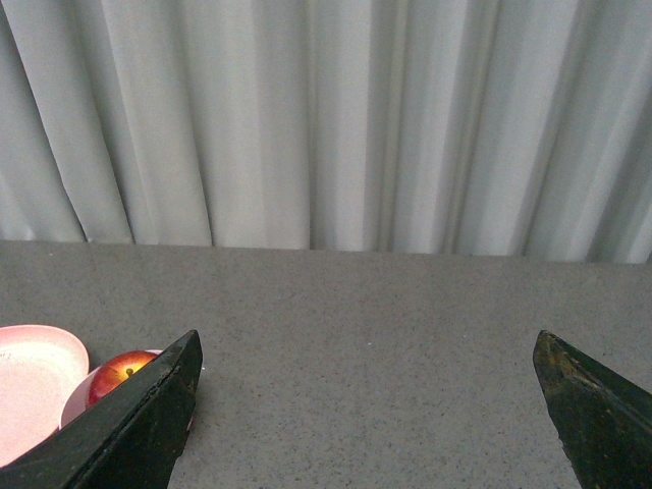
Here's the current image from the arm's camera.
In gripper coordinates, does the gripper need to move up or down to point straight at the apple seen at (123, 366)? down
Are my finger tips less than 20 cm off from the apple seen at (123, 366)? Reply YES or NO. NO
